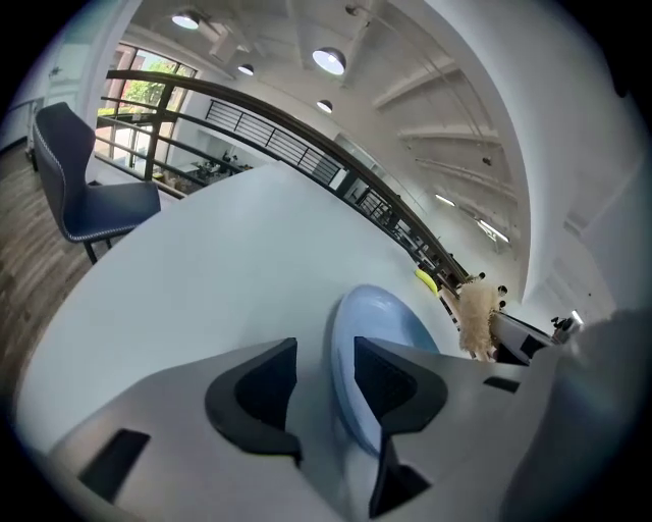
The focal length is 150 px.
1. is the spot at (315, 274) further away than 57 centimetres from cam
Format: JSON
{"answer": false}
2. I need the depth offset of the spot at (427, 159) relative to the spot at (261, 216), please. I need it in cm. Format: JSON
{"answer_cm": 436.9}
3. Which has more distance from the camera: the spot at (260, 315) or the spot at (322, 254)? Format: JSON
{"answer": "spot at (322, 254)"}
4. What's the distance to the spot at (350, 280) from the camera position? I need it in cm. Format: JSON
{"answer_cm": 30.1}
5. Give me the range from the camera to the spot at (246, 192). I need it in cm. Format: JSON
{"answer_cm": 28.1}
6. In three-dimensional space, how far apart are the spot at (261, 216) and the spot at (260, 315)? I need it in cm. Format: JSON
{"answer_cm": 18.6}
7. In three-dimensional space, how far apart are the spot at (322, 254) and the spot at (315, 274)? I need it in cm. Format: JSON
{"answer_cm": 6.9}
